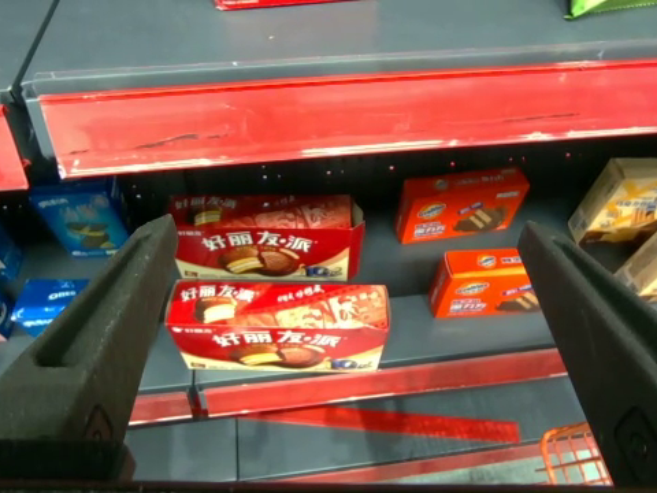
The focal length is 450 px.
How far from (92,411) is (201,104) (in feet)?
0.62

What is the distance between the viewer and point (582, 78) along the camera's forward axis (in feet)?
0.83

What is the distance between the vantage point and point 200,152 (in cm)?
24.5

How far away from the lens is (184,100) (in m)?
0.23

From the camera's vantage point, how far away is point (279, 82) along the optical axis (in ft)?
0.76

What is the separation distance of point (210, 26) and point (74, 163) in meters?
0.11

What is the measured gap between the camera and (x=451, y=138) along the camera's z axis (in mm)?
268

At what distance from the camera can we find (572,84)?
0.26 meters

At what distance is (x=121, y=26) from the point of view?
0.26m

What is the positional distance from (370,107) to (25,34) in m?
0.20

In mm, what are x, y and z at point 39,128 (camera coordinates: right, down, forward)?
(-145, -60, 220)

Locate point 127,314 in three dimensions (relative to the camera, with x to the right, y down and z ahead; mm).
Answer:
(-41, 14, 89)

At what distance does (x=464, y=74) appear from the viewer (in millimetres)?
244

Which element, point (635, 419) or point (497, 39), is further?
point (497, 39)

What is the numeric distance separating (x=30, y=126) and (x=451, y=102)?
0.23 meters

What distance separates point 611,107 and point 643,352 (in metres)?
0.24

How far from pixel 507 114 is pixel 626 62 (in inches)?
2.66

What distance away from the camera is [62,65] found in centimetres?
22.9

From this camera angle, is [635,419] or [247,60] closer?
[635,419]

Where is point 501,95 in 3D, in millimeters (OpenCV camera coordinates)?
(98, -86, 254)

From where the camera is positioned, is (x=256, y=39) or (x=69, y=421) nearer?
(x=69, y=421)
